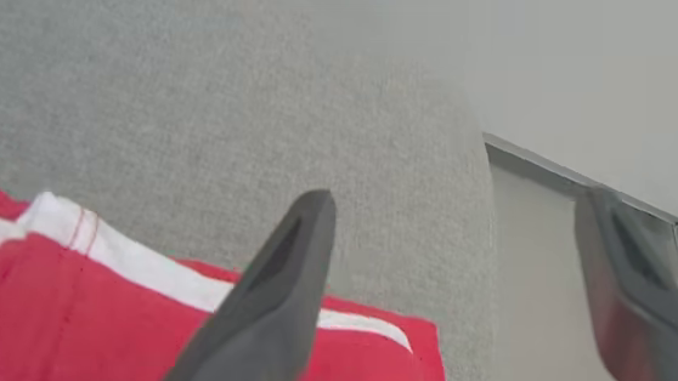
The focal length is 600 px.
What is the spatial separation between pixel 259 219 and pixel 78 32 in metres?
0.127

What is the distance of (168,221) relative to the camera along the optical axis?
0.265m

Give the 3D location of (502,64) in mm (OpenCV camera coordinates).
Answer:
(190, -148, 674)

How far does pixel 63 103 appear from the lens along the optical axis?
0.915 ft

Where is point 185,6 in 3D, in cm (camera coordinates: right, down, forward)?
(-8.4, -10.3, 34.6)

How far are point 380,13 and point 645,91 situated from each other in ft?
1.080

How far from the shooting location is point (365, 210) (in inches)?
12.29

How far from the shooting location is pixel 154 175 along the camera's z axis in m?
0.276

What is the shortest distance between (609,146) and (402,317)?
0.576 m

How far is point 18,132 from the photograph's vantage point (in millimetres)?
264

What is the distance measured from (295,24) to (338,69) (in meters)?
0.041

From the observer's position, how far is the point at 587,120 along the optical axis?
715mm

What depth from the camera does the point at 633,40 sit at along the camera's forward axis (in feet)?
2.008

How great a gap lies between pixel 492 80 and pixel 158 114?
489 millimetres

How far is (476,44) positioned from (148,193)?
0.485 metres

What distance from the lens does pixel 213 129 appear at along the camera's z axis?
30.3 cm

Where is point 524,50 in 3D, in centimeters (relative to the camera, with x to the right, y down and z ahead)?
(21.0, -16.1, 65.2)

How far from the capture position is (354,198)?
0.314 m
